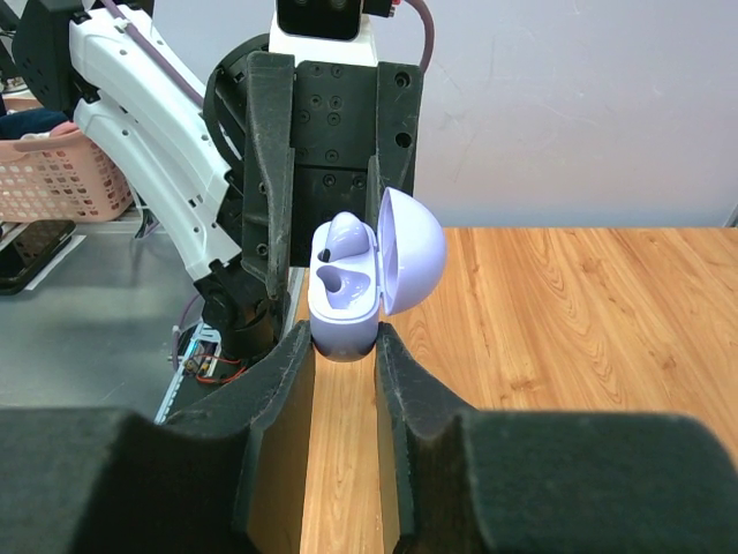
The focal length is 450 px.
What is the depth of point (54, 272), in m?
0.697
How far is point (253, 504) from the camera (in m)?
0.065
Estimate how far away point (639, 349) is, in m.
0.551
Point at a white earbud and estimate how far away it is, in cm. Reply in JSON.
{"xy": [347, 241], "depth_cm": 13.6}
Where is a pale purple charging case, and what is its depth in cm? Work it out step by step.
Pixel: (398, 271)
Opposite edges: (310, 321), (427, 210)
Size in the image = sqrt((427 - 310)^2 + (321 - 210)^2) = 161 px
True size: about 4.6 cm
Distance from the camera = focal length * true size / size in the image = 450 * 4.6 / 161 = 12.9 cm
